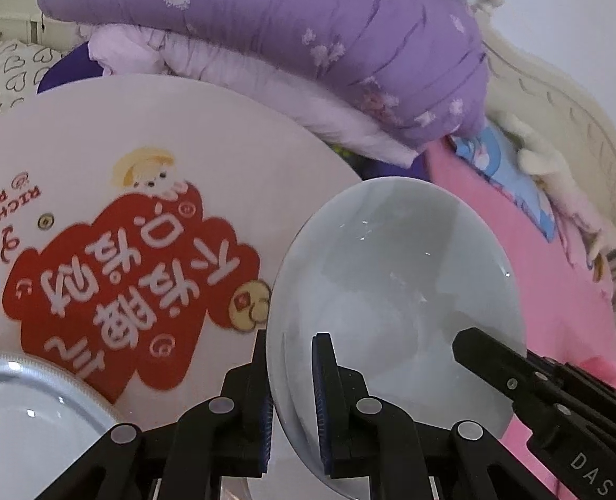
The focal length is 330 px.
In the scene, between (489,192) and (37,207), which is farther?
(489,192)

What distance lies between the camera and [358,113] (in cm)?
77.6

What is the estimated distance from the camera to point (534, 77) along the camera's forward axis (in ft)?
3.591

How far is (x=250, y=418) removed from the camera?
0.250ft

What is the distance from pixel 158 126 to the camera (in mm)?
389

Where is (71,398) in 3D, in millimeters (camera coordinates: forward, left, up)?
(189, 172, -108)

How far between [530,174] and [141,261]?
143.1cm

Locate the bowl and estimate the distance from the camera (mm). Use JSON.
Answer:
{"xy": [398, 291], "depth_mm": 168}

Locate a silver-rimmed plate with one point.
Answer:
(8,450)

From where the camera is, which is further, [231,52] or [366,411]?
[231,52]

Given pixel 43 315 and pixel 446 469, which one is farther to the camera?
pixel 43 315

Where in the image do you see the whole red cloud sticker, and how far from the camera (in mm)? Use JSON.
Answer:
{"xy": [134, 286], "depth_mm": 289}

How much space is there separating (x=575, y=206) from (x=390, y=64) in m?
1.280

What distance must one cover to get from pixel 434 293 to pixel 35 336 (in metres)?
0.313

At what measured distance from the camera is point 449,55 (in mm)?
582

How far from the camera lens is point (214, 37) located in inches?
23.01

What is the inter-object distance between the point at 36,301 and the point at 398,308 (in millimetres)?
299

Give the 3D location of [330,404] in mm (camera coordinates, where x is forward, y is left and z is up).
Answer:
(82, -6, -40)

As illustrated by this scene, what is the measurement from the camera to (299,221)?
41.0 centimetres

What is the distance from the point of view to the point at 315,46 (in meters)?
0.572
